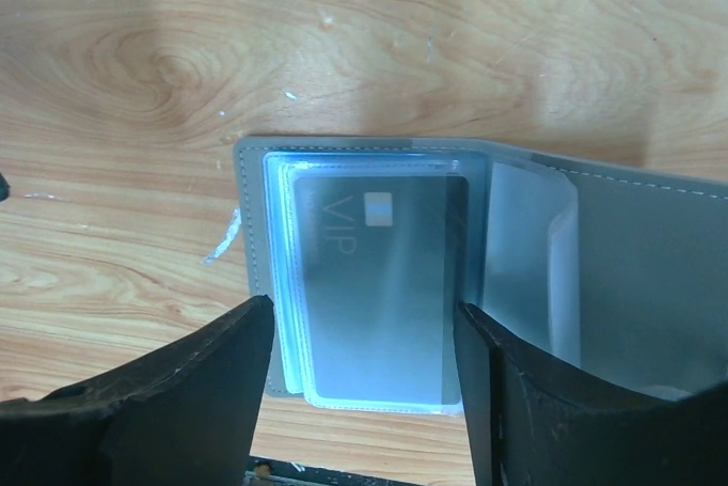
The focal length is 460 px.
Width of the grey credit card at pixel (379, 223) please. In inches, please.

approximately 2.1 inches

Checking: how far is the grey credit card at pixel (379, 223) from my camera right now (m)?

approximately 0.142 meters

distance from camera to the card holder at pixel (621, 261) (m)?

approximately 0.104 meters

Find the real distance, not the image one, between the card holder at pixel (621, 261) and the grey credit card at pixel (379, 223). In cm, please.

approximately 6.8 centimeters

